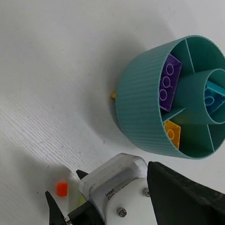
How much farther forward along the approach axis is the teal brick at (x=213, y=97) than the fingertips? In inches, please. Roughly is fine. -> roughly 6 inches
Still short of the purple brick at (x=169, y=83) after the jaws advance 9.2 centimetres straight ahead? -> yes
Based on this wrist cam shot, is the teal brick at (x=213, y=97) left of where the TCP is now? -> no
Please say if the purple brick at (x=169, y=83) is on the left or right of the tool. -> right
